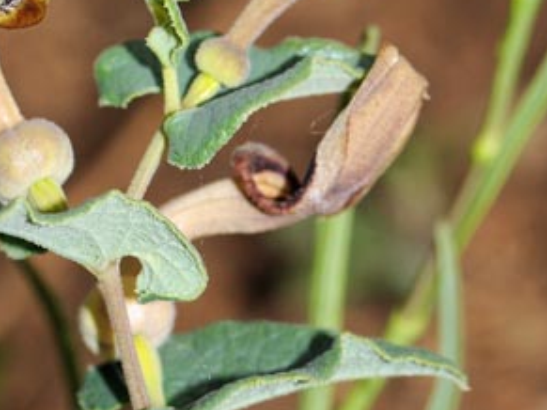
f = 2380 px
1. how far the green leaf at pixel (252,373) from the brown flower tube at pixel (14,2)
About 4.1 cm.
2. From the image, estimate how long the green leaf at pixel (252,373) really is.
around 3.3 cm
3. Distance of the brown flower tube at pixel (14,2) from the lens?
Maybe 18.9 cm.
